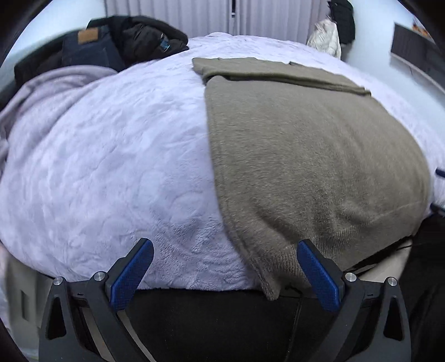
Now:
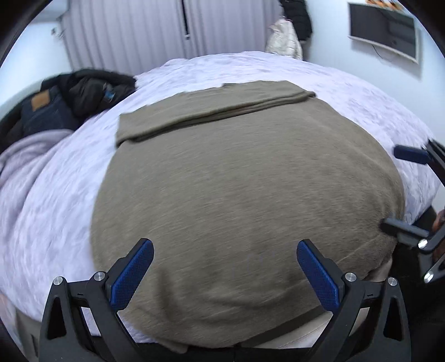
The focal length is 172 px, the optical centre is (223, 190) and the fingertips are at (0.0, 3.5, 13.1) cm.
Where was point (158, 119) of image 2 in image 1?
[245, 69]
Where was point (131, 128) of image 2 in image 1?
[217, 68]
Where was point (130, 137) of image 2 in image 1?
[222, 74]
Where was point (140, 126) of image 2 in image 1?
[226, 69]
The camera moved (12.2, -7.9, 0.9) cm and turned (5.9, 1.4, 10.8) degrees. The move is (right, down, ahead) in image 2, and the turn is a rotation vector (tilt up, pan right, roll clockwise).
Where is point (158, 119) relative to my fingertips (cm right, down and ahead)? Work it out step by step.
Same point in image 1: (245, 69)
Lens distortion: too large to triangulate
Depth ~ 28.0 cm
Right of the camera ~ -11.9 cm
Down from the camera ~ -12.9 cm
From the fingertips = (right, down, depth) - fingertips = (-11.9, -12.9, 28.0) - (0.0, 3.5, 13.1) = (-11.9, -16.4, 14.9) cm
Is that point where the fingertips would close? no
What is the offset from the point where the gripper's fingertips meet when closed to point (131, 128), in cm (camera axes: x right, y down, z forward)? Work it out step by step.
Same point in image 1: (217, 68)
Lens distortion: too large to triangulate
Depth ~ 27.3 cm
Right of the camera ~ -17.2 cm
Down from the camera ~ -11.5 cm
From the fingertips = (right, down, depth) - fingertips = (-17.2, -11.5, 27.3) - (0.0, 3.5, 13.1) = (-17.2, -15.0, 14.2) cm
Is that point where the fingertips would close? no
